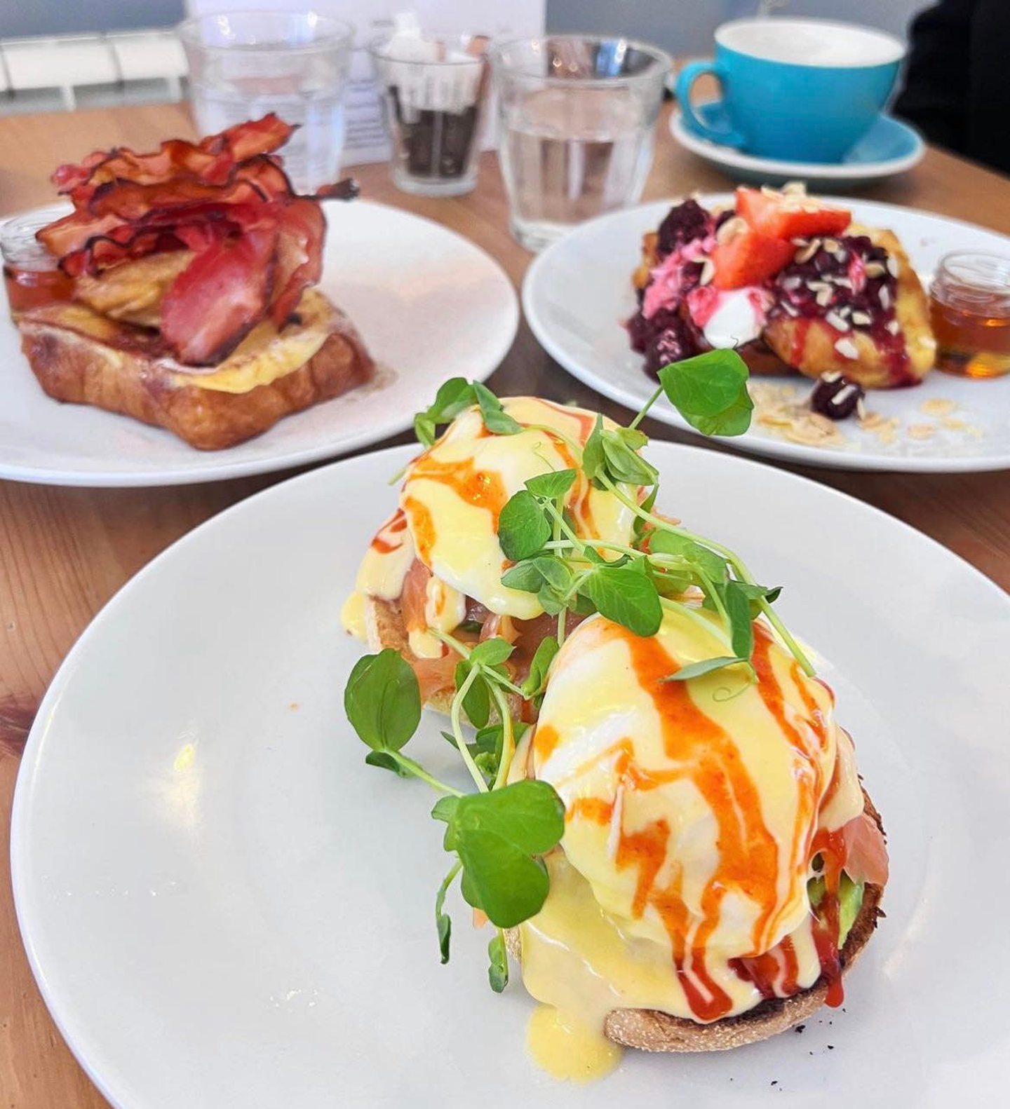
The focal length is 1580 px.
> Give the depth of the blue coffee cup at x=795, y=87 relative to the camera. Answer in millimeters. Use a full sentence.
Looking through the camera, the blue coffee cup at x=795, y=87 is about 846 millimeters away.
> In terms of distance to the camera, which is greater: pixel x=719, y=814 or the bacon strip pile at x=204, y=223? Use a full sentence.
Comparing pixel x=719, y=814 with the bacon strip pile at x=204, y=223, the object at greater depth is the bacon strip pile at x=204, y=223.
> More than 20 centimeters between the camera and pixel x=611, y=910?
Yes
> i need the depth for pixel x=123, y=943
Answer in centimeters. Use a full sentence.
Relative to the camera, pixel x=123, y=943 sits at a depth of 41.3 centimeters.
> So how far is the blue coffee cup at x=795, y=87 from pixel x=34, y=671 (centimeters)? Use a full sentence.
The real-world distance between the blue coffee cup at x=795, y=87 and pixel x=34, y=671 is approximately 54.2 centimeters.
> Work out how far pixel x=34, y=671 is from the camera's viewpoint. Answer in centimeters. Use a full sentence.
Pixel x=34, y=671 is at a depth of 50.4 centimeters.
